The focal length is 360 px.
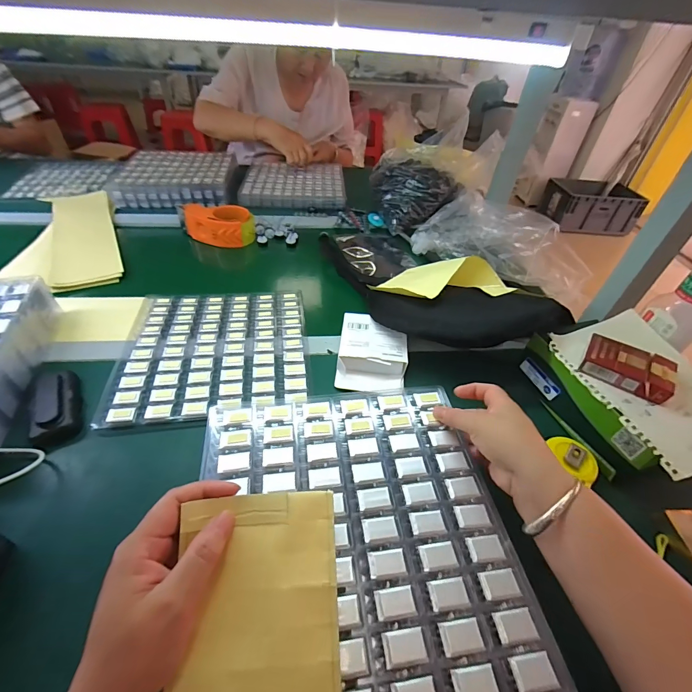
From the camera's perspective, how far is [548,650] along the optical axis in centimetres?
25.5

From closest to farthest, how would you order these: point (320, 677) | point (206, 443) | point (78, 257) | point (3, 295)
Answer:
point (320, 677) → point (206, 443) → point (3, 295) → point (78, 257)

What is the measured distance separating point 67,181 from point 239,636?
3.778 feet

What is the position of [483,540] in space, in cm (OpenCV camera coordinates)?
(11.8, 16.7, 30.7)

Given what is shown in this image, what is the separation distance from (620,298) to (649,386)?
0.595ft

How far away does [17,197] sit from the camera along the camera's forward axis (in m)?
0.859

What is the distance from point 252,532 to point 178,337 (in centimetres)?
36.9

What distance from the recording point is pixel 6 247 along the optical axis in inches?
34.24

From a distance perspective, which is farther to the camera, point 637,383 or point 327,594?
point 637,383

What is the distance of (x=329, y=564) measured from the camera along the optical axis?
24.9 centimetres

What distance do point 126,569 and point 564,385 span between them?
0.483 meters

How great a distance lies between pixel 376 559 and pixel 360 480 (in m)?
0.068

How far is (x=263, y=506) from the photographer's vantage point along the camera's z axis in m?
0.263

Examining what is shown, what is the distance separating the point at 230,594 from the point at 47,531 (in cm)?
26.1

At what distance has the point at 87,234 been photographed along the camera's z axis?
75.7 cm

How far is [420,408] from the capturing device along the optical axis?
40.4 centimetres

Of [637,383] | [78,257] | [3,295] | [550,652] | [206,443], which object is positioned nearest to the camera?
[550,652]

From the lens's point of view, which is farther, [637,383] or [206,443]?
[637,383]

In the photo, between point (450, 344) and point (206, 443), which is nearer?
point (206, 443)

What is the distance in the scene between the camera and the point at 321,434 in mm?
373

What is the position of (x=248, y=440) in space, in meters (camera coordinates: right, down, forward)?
(-0.099, 0.096, 0.364)

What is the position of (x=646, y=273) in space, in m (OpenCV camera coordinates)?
(0.420, -0.101, 0.498)

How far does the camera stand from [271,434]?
370 mm
